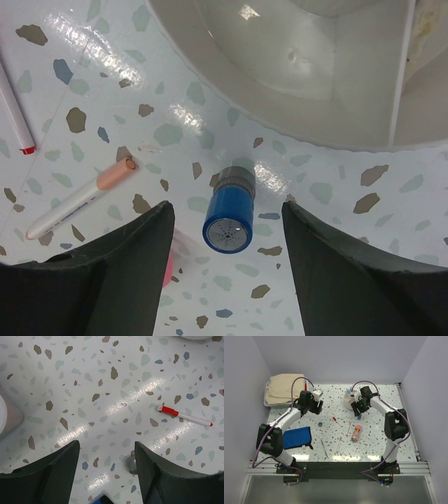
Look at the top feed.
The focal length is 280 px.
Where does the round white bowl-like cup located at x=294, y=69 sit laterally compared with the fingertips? right by 36 millimetres
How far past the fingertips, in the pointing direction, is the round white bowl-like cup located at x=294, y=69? 54 millimetres
